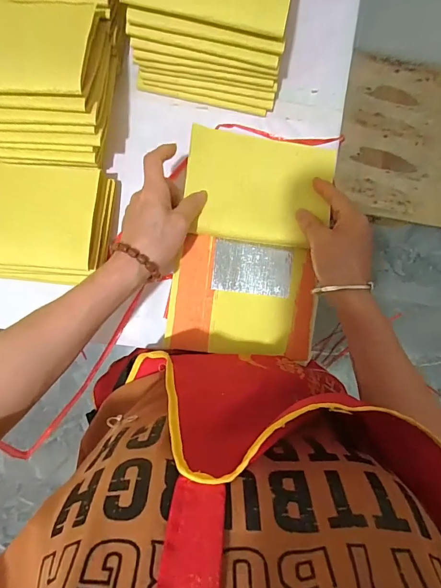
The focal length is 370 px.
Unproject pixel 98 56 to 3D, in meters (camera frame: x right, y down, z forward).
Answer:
(-0.126, -0.246, 0.386)

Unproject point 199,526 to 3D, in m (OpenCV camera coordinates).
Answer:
(-0.009, 0.103, 0.165)

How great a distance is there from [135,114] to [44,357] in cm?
32.2

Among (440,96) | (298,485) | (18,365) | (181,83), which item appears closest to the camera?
(298,485)

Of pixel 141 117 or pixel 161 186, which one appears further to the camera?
pixel 141 117

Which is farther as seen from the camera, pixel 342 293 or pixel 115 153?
pixel 115 153

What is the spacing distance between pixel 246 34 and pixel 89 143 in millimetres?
194

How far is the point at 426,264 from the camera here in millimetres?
1371

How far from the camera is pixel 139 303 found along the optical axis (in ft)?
1.48

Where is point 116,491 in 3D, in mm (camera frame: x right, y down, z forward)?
(-51, 96, 181)

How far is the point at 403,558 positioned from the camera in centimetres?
16.4

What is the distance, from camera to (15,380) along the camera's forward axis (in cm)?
27.9

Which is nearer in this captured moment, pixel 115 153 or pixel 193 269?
pixel 193 269

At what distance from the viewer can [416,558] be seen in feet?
0.54

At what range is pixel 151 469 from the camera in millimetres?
191

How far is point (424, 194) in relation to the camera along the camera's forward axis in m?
1.30

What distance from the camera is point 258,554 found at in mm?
162

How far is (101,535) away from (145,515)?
20 millimetres

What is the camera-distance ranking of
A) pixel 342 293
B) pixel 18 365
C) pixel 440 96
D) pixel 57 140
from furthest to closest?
1. pixel 440 96
2. pixel 57 140
3. pixel 342 293
4. pixel 18 365

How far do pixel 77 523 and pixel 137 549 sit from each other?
33 millimetres

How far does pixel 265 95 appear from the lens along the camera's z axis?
439 mm

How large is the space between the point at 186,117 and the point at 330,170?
0.641 ft

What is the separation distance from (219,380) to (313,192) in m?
0.23
